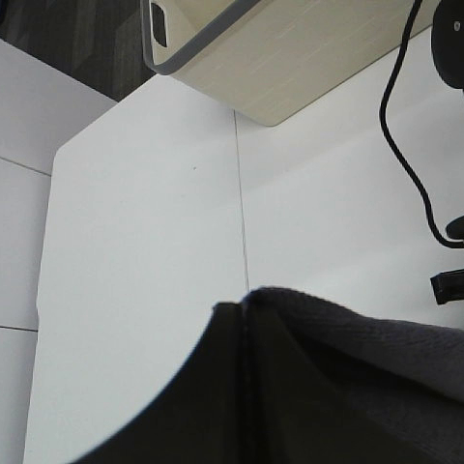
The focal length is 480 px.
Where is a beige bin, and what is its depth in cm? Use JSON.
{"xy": [302, 58], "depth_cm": 59.0}
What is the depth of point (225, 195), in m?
0.74
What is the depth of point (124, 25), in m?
3.00
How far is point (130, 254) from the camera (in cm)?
86.8
